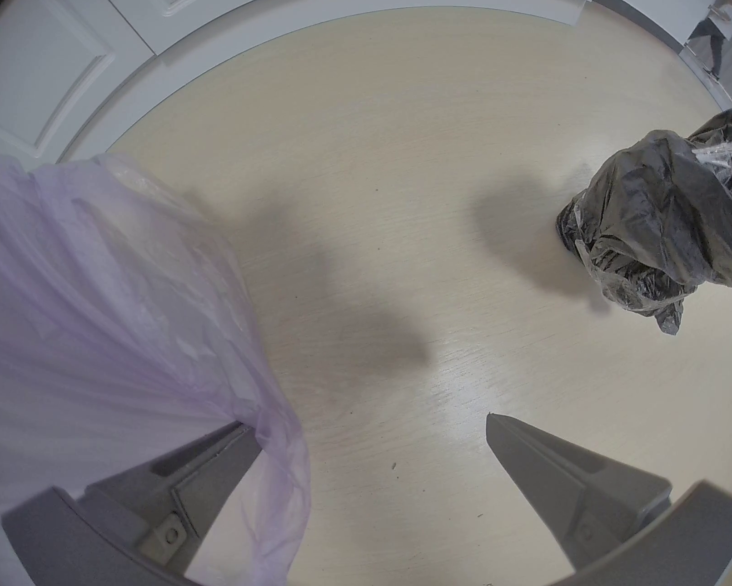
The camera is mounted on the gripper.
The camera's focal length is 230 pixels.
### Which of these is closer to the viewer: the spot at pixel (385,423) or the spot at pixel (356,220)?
the spot at pixel (385,423)

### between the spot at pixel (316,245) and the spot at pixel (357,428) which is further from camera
the spot at pixel (316,245)

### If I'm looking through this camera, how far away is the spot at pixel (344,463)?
5.9 inches

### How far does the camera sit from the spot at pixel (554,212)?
6.4 inches

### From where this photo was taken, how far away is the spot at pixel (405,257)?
6.7 inches

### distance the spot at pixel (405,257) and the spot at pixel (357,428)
5.1 inches

